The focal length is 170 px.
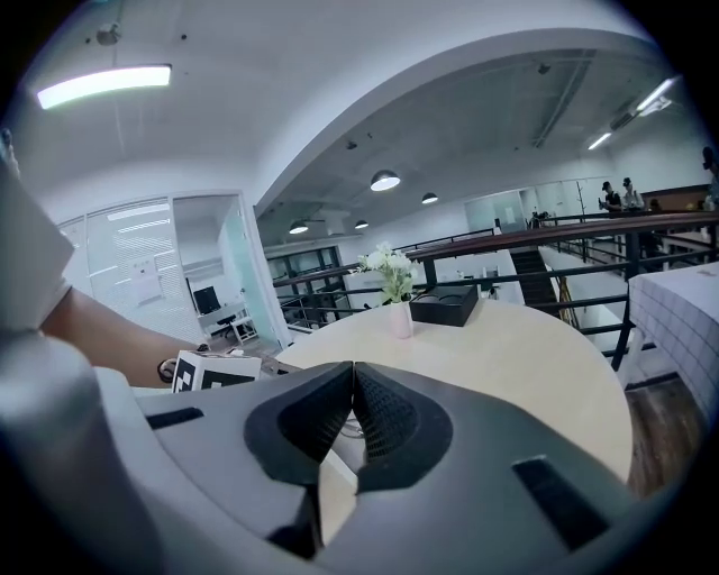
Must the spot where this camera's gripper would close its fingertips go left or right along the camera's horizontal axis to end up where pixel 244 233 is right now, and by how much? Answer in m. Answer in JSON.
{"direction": "left", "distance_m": 1.481}

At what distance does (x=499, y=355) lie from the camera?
323mm

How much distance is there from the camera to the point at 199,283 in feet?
8.530

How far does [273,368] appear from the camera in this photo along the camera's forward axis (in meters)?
0.167

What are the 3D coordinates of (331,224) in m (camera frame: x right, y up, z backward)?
(-0.790, 1.776, -5.007)

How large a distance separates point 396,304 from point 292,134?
1853 millimetres

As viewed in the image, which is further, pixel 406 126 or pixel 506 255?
pixel 506 255

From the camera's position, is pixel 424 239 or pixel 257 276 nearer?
pixel 257 276

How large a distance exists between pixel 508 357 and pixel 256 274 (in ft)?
7.900

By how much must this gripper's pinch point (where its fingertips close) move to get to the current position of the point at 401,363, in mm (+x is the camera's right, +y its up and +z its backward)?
(124, -165, -315)

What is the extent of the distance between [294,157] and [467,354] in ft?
6.122

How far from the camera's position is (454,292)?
61.7 centimetres

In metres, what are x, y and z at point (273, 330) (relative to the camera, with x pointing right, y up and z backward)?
(-1.179, -0.682, -2.188)

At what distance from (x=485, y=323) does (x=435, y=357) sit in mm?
225

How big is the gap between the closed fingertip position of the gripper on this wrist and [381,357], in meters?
0.410

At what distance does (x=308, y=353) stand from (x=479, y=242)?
981 mm

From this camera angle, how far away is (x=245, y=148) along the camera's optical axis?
5.983 feet

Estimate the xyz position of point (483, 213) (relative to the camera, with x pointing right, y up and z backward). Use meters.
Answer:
(4.114, 2.233, -4.598)

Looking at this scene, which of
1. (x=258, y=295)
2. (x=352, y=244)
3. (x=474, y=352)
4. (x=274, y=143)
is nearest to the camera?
(x=474, y=352)

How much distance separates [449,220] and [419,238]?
1186 mm

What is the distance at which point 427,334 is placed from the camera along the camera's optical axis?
1.721 ft

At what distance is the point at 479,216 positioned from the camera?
15.422 feet

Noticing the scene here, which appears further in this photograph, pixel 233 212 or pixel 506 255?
pixel 506 255

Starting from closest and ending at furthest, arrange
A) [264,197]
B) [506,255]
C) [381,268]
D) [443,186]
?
[381,268] < [264,197] < [506,255] < [443,186]

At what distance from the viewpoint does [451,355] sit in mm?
390

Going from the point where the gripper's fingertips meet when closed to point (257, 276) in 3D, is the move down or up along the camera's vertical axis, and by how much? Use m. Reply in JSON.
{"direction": "up", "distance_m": 0.121}

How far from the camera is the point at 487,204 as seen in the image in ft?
14.572
